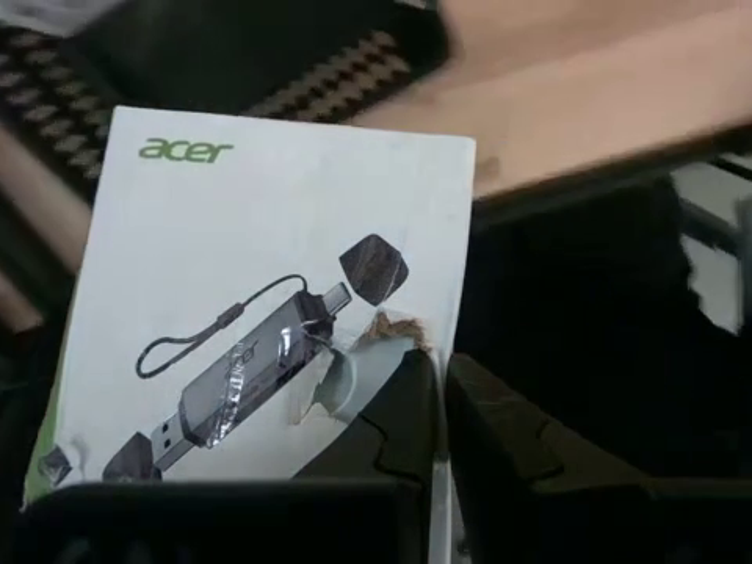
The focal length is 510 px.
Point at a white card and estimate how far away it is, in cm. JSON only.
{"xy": [265, 298], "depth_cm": 10.6}
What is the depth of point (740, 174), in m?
0.30
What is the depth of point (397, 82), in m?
0.19
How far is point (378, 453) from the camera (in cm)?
6.4
